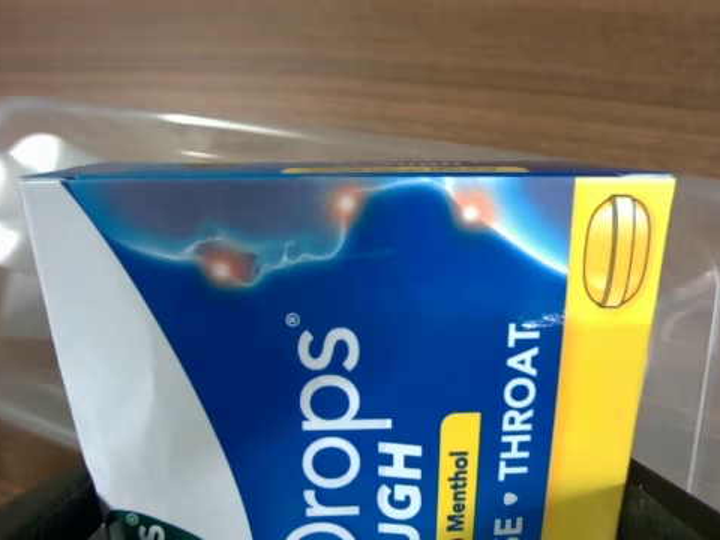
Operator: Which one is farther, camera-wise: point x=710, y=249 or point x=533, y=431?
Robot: Point x=710, y=249
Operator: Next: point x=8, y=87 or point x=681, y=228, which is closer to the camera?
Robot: Point x=681, y=228
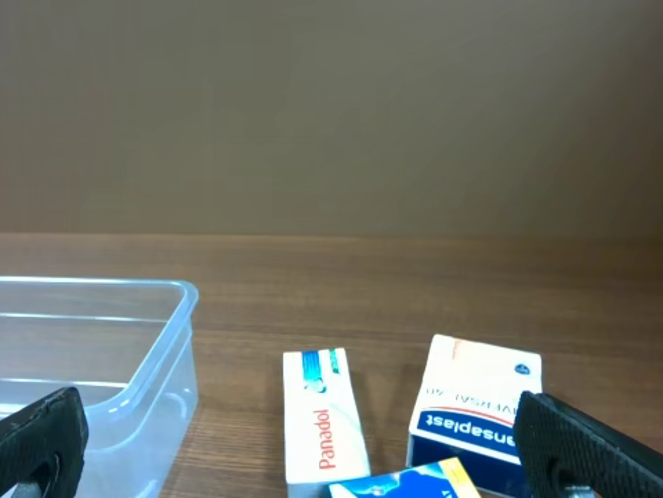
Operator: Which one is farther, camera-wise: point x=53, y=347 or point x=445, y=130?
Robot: Point x=445, y=130
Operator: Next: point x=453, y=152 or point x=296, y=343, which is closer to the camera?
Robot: Point x=296, y=343
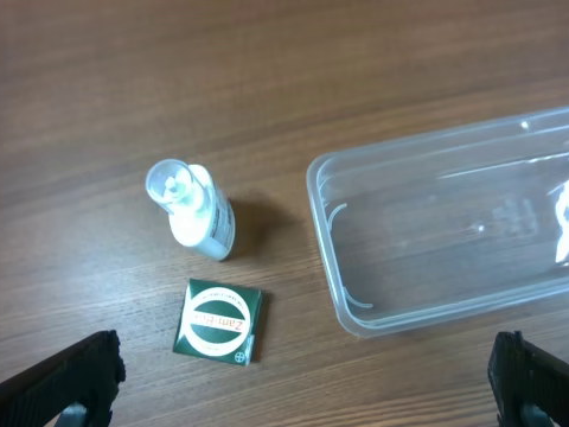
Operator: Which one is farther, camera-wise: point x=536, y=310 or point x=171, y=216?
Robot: Point x=536, y=310
